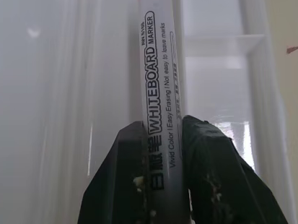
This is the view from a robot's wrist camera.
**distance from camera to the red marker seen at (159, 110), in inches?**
3.7 inches

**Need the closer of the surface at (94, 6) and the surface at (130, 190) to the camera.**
the surface at (130, 190)

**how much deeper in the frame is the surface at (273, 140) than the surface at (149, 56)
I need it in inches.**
1.2 inches

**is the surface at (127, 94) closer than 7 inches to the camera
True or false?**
true

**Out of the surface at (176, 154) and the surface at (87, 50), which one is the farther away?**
the surface at (87, 50)

